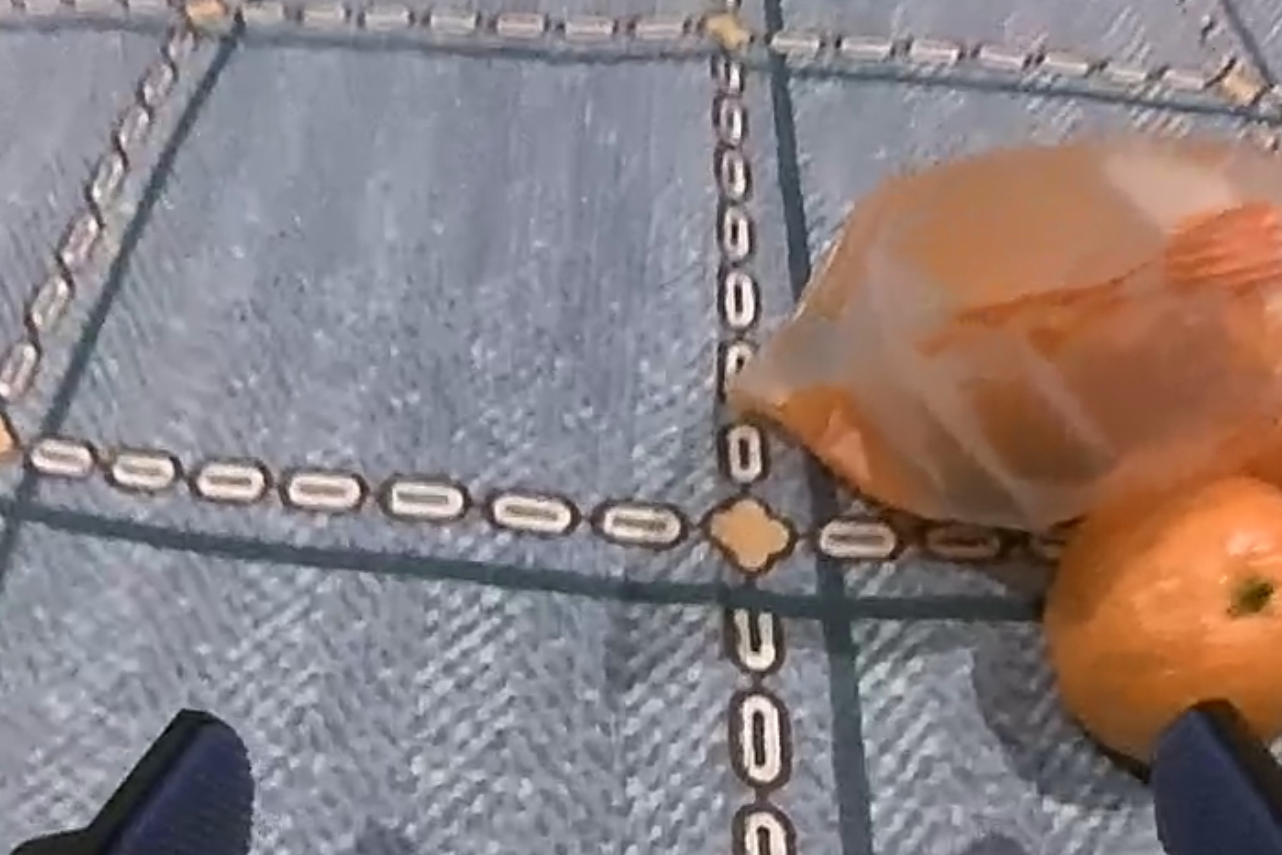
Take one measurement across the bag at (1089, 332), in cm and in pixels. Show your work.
True span ≈ 4.5 cm
Endpoints: (1073, 143), (1104, 505)
Span in the image = √((1104 − 1073)² + (505 − 143)²) = 363 px
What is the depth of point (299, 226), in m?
0.199
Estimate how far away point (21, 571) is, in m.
0.146
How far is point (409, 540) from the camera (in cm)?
15.7
